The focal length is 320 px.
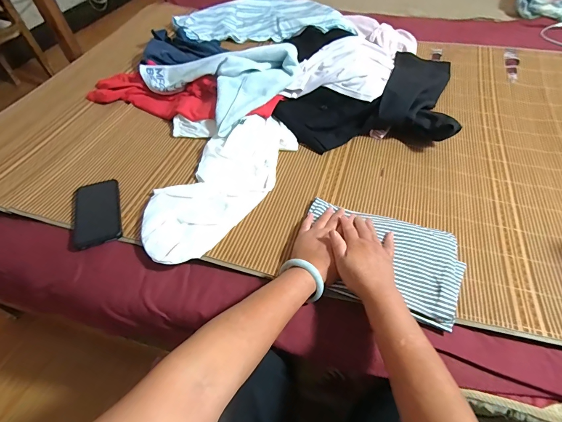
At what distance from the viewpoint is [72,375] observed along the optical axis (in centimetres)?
87.5

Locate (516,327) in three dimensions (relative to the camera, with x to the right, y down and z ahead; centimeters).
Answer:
(35.6, 17.6, 45.3)

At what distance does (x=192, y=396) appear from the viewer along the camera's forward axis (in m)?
0.289

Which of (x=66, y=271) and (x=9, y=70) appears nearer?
(x=66, y=271)

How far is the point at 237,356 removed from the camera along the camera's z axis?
0.347m

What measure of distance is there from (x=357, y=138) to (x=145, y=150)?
0.491 meters

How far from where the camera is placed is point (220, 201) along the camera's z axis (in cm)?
62.8

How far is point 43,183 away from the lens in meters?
0.676

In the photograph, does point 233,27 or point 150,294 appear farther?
point 233,27

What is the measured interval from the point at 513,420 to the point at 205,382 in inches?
16.83

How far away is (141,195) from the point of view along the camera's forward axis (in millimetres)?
653

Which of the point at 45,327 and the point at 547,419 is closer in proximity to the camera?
the point at 547,419

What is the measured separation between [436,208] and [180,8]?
1.111m

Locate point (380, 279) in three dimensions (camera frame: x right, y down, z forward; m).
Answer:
(0.143, 0.099, 0.441)

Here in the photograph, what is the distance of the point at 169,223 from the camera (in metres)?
0.580

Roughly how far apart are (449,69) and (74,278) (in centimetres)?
110.6

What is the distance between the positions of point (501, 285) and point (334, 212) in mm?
307

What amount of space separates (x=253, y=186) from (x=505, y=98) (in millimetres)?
765

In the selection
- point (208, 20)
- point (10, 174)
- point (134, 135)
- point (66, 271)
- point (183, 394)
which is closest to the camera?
point (183, 394)

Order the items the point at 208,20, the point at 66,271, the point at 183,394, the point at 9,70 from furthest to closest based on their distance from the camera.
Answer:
the point at 9,70 > the point at 208,20 > the point at 66,271 > the point at 183,394

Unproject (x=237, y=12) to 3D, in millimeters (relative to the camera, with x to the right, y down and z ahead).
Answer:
(-149, -687, 1147)

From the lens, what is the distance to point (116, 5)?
87.53 inches

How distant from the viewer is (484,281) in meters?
0.510
